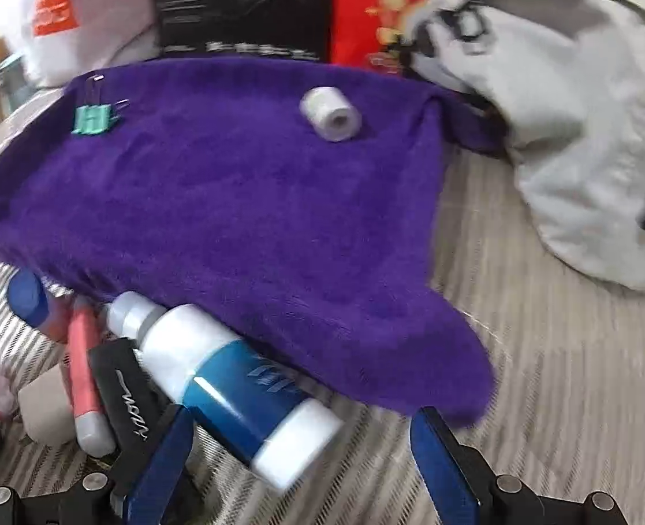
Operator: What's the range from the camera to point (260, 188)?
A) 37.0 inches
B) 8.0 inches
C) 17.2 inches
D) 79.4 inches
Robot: B
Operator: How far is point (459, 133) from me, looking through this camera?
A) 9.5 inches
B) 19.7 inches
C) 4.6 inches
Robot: A
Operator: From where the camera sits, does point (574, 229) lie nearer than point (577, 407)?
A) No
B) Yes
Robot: A
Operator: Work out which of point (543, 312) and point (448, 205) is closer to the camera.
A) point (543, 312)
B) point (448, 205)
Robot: A
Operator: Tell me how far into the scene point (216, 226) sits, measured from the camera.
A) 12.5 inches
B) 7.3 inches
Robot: B
